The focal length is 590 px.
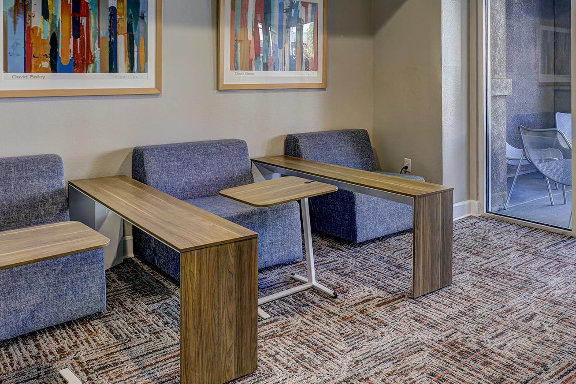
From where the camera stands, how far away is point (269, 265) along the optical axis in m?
3.09

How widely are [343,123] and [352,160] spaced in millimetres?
345

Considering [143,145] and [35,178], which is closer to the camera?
[35,178]

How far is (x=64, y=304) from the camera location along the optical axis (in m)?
2.37

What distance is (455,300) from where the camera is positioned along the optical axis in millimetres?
2654

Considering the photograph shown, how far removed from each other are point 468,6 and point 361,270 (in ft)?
6.73

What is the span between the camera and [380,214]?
142 inches

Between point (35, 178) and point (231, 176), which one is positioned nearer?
point (35, 178)

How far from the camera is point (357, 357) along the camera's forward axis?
7.01ft

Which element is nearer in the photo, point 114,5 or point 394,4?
point 114,5

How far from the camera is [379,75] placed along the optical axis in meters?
4.24

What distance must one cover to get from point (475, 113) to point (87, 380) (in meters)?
3.03

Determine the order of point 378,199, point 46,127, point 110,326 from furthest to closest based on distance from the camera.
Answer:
point 378,199 → point 46,127 → point 110,326

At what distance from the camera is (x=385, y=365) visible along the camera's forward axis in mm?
2075

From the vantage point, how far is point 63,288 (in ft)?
7.76

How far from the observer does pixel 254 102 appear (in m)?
3.71

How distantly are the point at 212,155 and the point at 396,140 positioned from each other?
57.7 inches

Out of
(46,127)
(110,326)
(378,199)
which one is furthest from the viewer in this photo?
(378,199)

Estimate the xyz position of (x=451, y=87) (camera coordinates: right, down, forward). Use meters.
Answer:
(1.08, -0.69, 3.89)

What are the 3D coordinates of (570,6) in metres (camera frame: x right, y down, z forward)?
(1.66, -1.09, 3.46)

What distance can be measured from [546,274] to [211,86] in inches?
82.7

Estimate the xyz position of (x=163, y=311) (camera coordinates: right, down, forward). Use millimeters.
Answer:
(-532, 516, 2570)

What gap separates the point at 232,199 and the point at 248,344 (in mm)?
738
